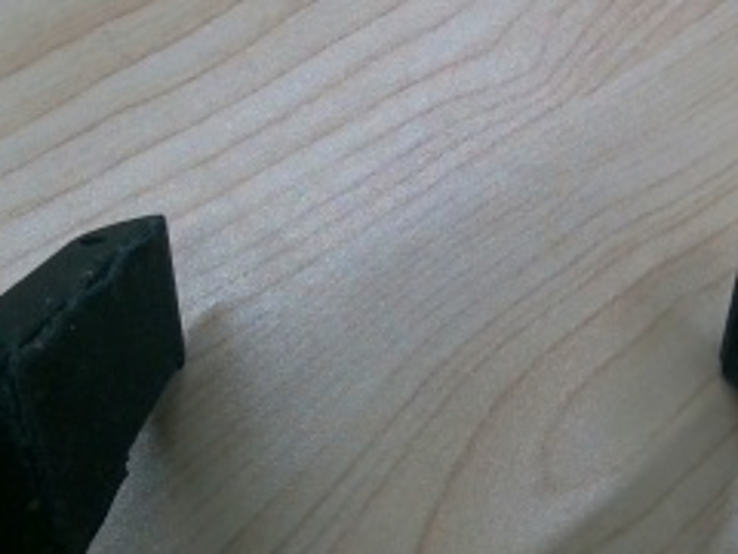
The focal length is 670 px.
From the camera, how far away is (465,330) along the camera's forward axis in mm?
102

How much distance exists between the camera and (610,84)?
0.119 metres

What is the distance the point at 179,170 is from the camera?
115 mm

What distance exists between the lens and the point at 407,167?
0.113 m

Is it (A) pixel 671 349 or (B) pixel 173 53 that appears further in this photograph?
(B) pixel 173 53

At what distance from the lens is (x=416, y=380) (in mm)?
99

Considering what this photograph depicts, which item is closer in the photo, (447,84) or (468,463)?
(468,463)

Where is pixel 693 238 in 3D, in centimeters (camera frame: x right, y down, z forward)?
(5.3, -0.6, 10.6)

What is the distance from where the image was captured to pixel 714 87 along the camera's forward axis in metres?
0.118

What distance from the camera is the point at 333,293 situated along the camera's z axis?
0.105m

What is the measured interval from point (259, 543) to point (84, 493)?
0.094 ft

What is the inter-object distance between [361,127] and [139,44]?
0.045m

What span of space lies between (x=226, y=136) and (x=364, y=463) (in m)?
0.060

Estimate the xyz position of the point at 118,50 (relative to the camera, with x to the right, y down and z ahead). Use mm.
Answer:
(-46, -42, 125)

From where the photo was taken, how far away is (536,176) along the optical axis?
11.2 cm

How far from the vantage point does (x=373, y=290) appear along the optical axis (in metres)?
0.105

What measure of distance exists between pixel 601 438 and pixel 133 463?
0.218ft

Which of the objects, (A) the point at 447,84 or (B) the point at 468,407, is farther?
(A) the point at 447,84

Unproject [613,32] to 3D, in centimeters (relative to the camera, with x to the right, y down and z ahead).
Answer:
(4.6, -4.6, 12.3)

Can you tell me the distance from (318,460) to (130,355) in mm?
30
